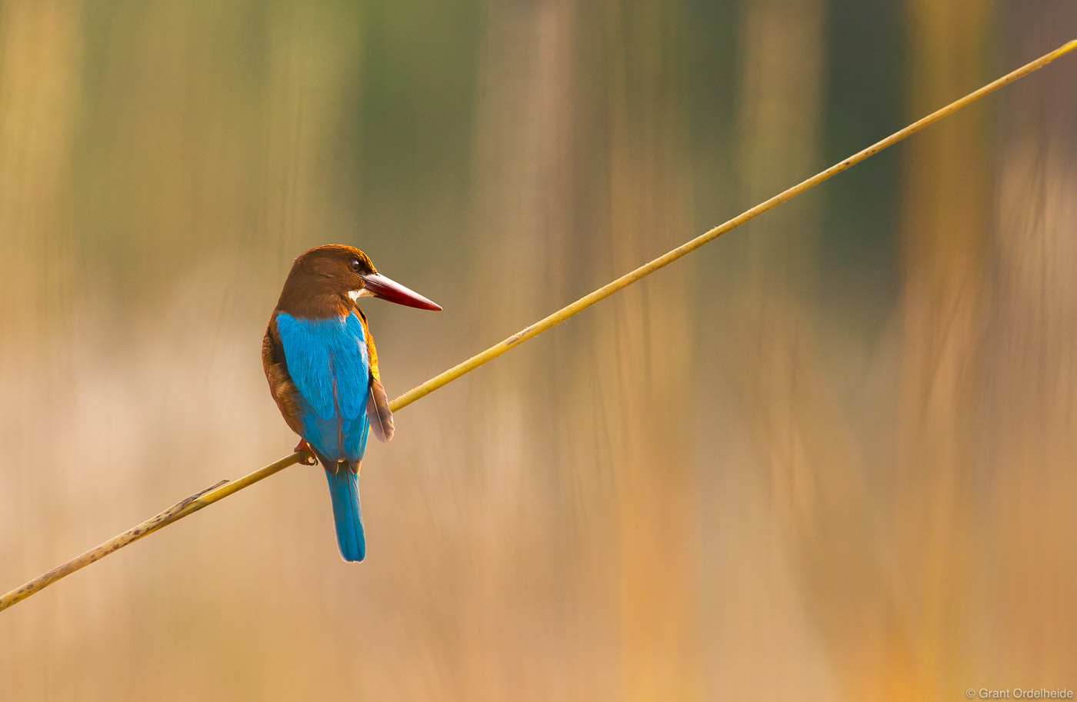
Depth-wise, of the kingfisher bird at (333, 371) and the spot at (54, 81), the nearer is the kingfisher bird at (333, 371).
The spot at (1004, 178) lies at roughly 90.6 cm from the camera.
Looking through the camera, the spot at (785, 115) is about 94.2 cm away.
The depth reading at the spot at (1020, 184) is 89.4 cm.
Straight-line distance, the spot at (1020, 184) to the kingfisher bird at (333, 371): 59.6 cm.
